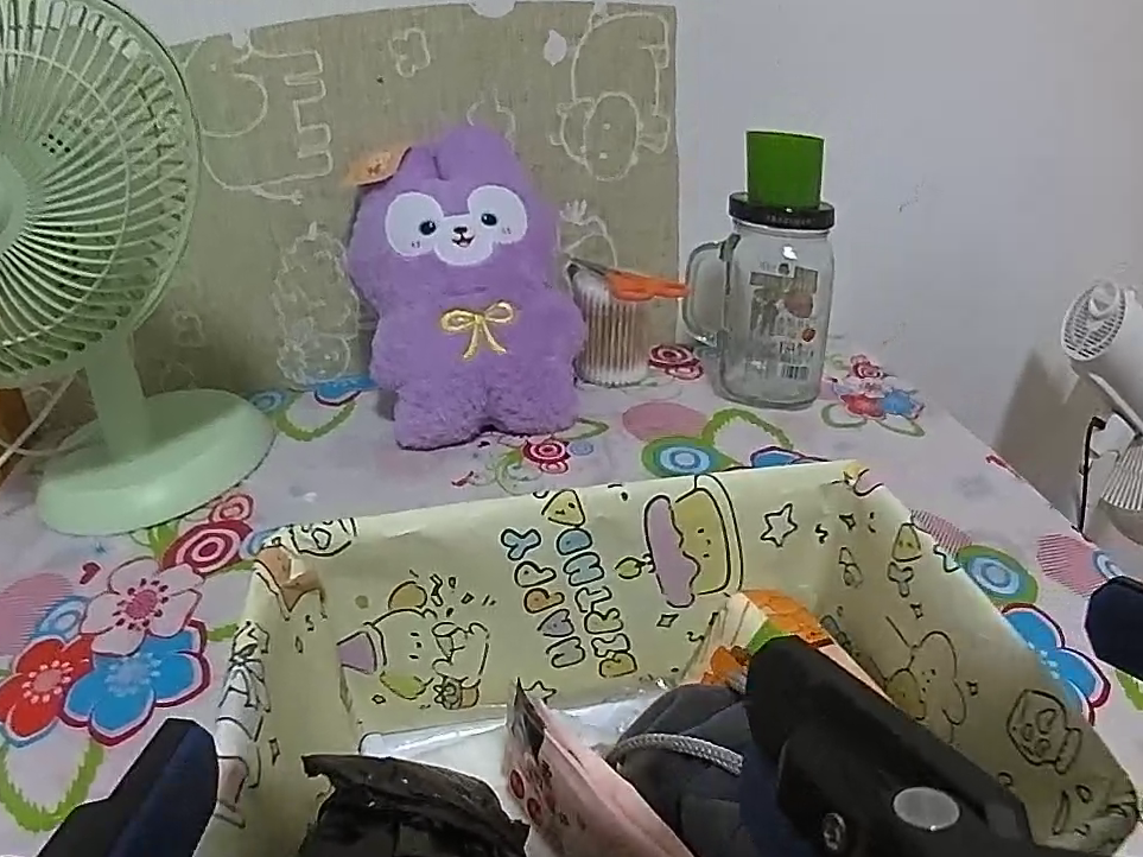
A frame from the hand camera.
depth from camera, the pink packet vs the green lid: closer
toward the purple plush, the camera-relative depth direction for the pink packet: farther
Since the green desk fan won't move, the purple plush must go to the left in the image to meet it.
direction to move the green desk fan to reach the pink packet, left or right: right
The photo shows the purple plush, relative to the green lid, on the left.
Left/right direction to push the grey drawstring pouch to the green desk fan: left.
